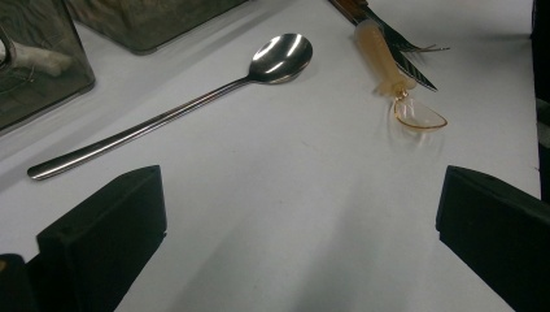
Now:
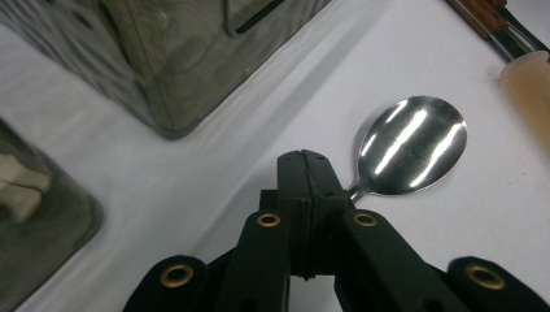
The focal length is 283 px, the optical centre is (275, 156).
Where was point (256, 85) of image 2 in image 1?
[195, 35]
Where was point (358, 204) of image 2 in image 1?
[245, 86]
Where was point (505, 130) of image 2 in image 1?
[351, 62]
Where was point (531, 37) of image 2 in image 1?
[379, 20]
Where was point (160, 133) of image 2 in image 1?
[132, 52]
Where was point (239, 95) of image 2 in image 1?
[184, 39]
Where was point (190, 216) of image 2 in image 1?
[145, 86]
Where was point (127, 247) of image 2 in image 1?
[108, 96]
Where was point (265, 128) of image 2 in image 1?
[197, 53]
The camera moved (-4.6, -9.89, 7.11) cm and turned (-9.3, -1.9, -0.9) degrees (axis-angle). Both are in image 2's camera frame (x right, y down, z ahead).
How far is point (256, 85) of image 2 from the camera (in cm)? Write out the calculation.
In image 1: (195, 35)
Lens distortion: small
Without the rotation = (195, 35) rotated by (9.3, 1.9, 0.9) degrees = (201, -24)
Parallax in y = -24 - 85 = -109 px
Pixels from centre = -24 - 156 = -180 px
Depth = (focal length * move down - pixels from centre * move ahead) / parallax = (283 * (-9.89) - (-180) * 7.11) / (-109) = (-2798.87 - (-1279.8)) / (-109) = -1519.07 / (-109) = 13.9 cm
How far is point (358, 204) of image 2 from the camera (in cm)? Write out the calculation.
In image 1: (245, 86)
Lens distortion: small
Without the rotation = (245, 86) rotated by (9.3, 1.9, 0.9) degrees = (255, 35)
Parallax in y = 35 - 204 = -169 px
Pixels from centre = 35 - 156 = -121 px
Depth = (focal length * move down - pixels from centre * move ahead) / parallax = (283 * (-9.89) - (-121) * 7.11) / (-169) = (-2798.87 - (-860.31)) / (-169) = -1938.56 / (-169) = 11.5 cm
